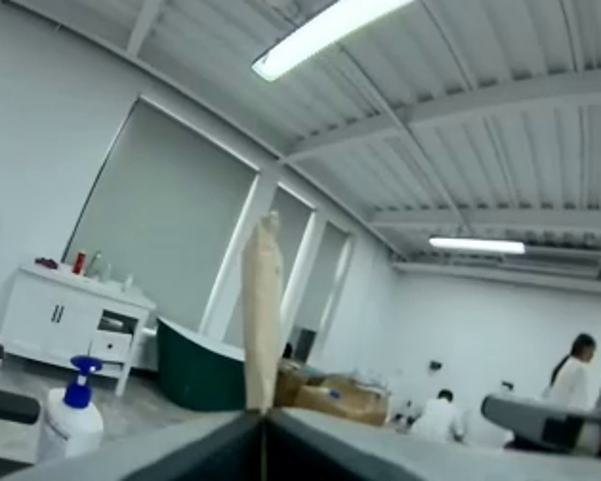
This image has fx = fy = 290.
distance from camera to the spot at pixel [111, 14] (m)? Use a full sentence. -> The depth of the spot at pixel [111, 14] is 1.76 m.
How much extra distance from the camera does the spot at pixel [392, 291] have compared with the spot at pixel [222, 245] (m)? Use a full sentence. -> How much farther the spot at pixel [392, 291] is than the spot at pixel [222, 245] from the camera: 2.04 m.
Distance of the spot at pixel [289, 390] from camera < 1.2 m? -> No.
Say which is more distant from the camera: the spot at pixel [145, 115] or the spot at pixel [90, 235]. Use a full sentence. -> Of the two, the spot at pixel [145, 115] and the spot at pixel [90, 235], the farther is the spot at pixel [145, 115].
